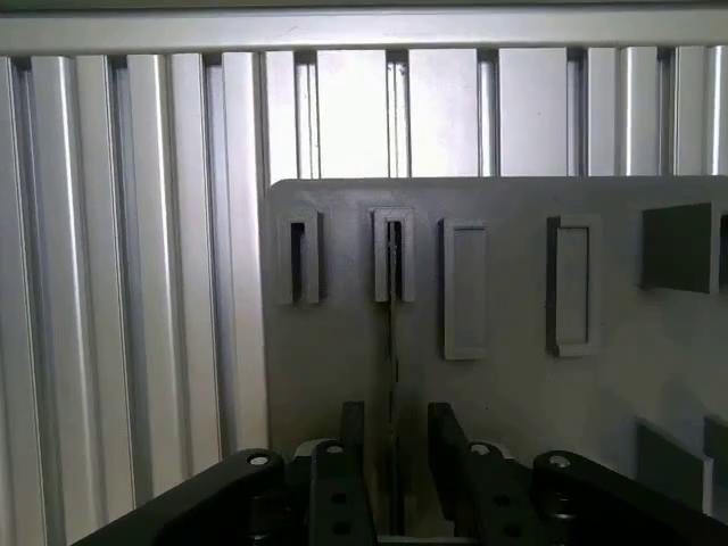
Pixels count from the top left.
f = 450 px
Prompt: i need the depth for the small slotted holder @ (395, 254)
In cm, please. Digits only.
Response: 17.1

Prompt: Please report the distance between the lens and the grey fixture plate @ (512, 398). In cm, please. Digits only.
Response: 19.4

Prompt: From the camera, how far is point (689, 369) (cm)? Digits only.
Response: 19.6

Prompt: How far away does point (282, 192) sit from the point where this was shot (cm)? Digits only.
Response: 18.8

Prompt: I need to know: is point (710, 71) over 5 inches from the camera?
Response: Yep

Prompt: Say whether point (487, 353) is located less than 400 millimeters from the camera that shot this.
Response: Yep

